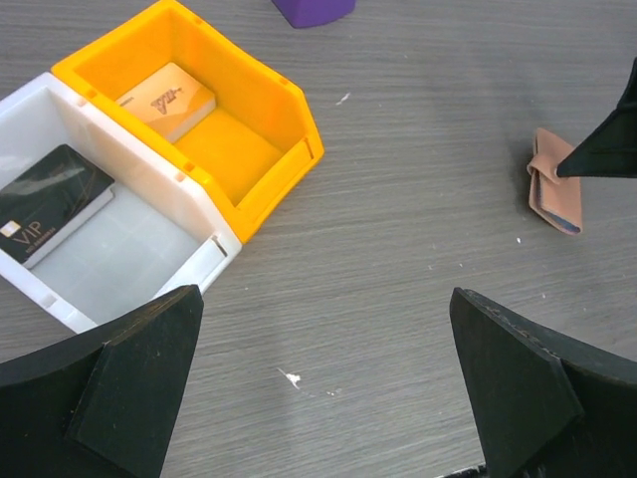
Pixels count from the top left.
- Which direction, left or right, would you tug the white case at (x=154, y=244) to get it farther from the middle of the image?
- Left.
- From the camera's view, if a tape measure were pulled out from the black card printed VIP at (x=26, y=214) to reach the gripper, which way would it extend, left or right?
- Right.
